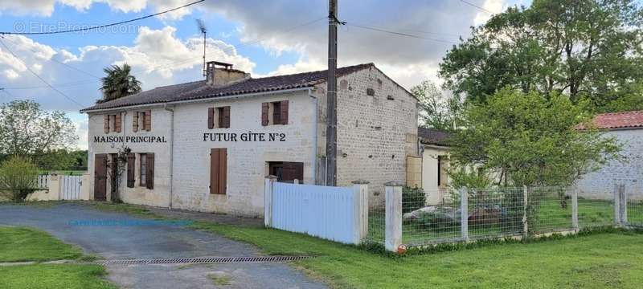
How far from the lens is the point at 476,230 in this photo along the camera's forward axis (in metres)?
9.93

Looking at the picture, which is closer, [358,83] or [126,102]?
[358,83]

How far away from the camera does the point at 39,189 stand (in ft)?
75.7

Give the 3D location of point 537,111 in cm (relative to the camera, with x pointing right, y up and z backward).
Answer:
(527, 81, -1210)

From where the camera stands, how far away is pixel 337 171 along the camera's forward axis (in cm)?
1537

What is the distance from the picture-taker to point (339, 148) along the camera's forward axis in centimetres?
1548

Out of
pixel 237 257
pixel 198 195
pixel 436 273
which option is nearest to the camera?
pixel 436 273

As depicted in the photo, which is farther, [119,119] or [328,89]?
[119,119]

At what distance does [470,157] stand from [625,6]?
2319 cm

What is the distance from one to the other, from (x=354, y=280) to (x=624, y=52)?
29.0 meters

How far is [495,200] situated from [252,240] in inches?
203

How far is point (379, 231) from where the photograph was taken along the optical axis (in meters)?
9.59

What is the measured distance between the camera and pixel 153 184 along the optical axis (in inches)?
797

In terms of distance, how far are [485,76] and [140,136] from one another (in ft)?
65.5

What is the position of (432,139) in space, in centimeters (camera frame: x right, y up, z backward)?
(464, 22, -2080)

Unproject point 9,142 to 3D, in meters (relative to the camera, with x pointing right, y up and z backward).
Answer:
(-24.06, 0.15, -38.19)

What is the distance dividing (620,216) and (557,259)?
5.28 m

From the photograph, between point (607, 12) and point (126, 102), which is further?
point (607, 12)

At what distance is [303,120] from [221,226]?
4149mm

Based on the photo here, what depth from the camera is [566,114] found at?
1186 centimetres

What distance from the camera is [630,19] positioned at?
2947 cm

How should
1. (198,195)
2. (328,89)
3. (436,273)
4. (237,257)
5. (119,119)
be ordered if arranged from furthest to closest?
(119,119) → (198,195) → (328,89) → (237,257) → (436,273)

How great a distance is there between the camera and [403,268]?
7883 millimetres
